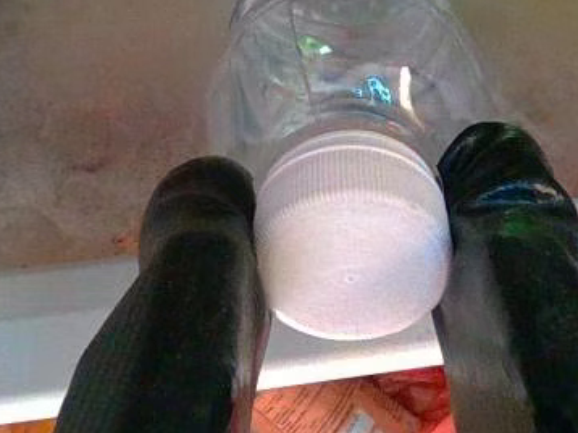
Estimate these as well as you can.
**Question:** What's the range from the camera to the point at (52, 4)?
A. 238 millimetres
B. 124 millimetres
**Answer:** A

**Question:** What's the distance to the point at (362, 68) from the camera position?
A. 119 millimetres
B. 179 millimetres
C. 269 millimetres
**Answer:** A

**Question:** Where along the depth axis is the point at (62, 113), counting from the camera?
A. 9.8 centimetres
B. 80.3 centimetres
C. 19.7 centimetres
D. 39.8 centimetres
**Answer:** C

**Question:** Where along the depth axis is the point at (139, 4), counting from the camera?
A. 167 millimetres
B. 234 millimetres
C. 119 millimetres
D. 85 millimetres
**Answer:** B

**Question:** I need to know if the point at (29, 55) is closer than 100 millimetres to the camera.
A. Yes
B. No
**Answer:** B

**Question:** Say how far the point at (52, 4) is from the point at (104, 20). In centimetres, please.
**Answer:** 2.6 centimetres

